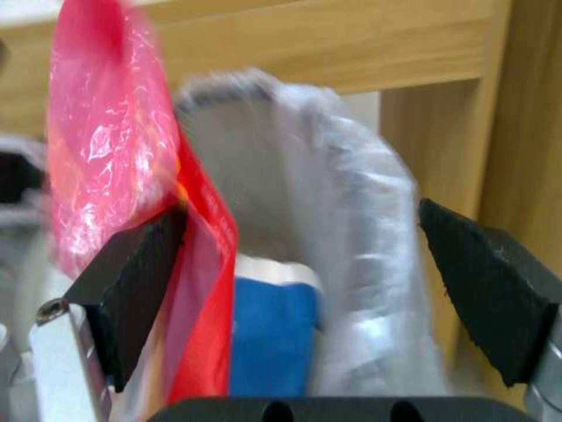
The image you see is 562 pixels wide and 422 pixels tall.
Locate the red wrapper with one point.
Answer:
[111, 147]

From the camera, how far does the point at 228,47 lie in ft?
0.882

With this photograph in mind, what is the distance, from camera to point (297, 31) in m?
0.263

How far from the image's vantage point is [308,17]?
259 millimetres

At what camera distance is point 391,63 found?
0.886ft

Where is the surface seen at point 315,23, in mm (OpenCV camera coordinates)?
(31, -129, 260)

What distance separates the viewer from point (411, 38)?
0.264 m

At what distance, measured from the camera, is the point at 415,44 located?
0.265m

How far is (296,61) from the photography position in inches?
10.66

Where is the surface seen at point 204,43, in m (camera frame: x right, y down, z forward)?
(-0.073, -0.118, 0.268)

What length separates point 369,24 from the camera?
260 millimetres
